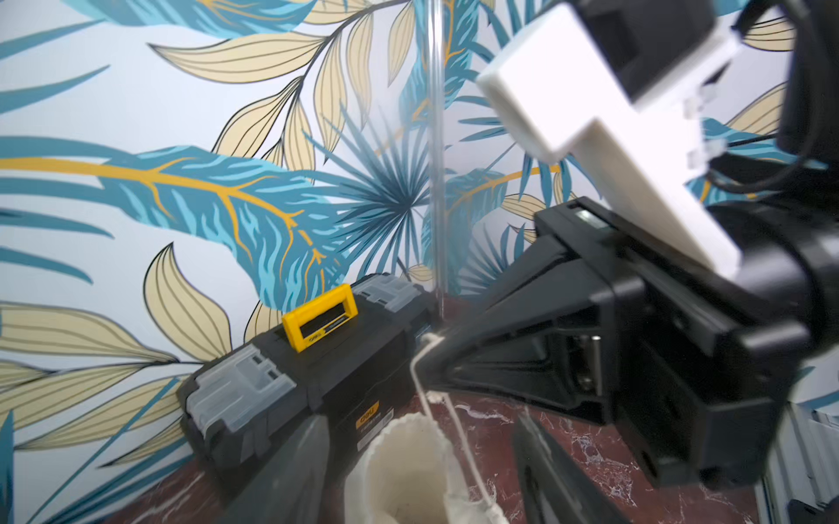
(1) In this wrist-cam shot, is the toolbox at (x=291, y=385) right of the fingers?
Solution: No.
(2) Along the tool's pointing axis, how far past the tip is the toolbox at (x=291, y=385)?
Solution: About 22 cm.
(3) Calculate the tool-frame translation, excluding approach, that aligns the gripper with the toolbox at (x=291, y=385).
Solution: 17 cm to the left / 23 cm down.
